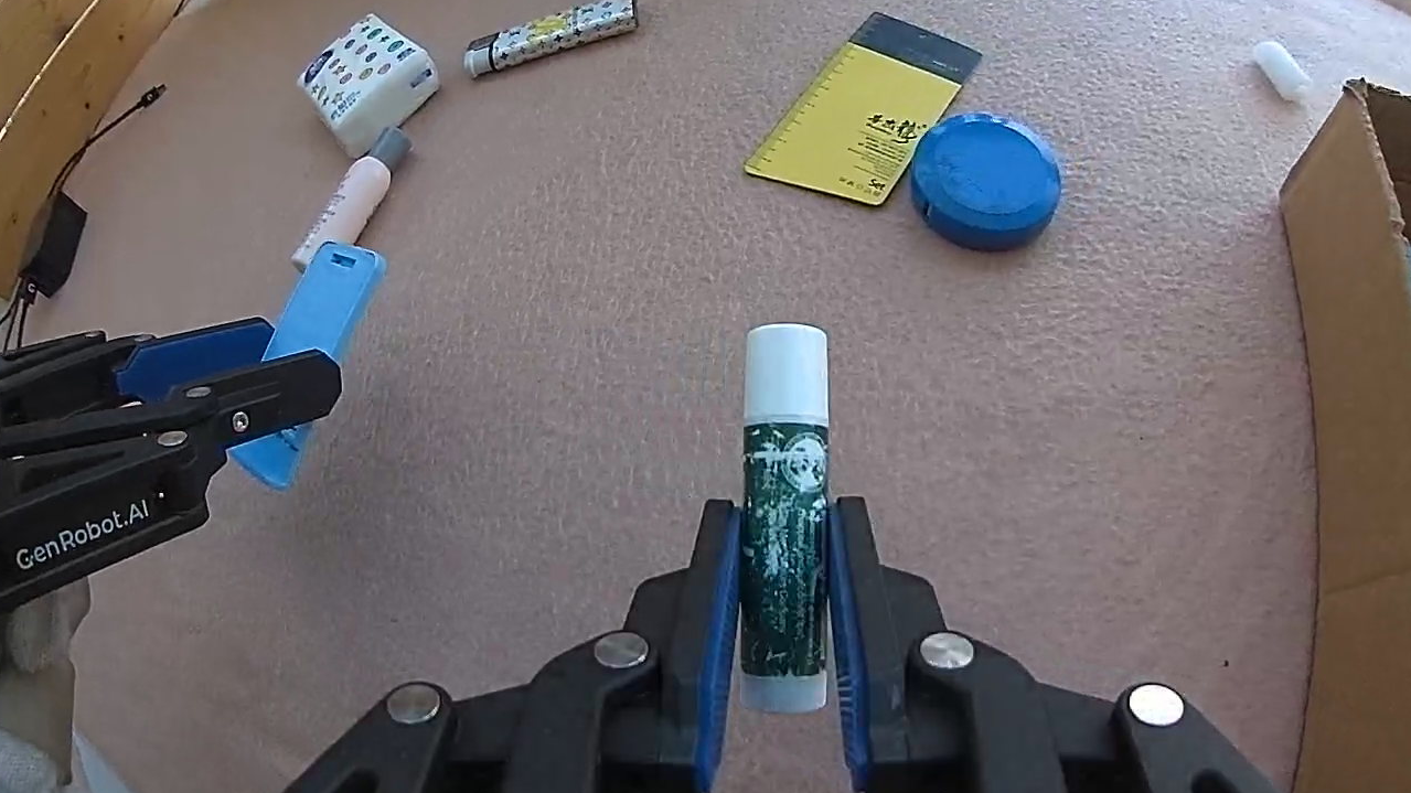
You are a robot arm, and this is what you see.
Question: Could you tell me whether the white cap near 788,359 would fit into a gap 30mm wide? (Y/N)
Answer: Y

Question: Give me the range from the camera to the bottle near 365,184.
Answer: about 230mm

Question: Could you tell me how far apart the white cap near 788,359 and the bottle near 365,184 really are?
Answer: about 211mm

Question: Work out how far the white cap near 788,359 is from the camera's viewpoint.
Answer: about 119mm

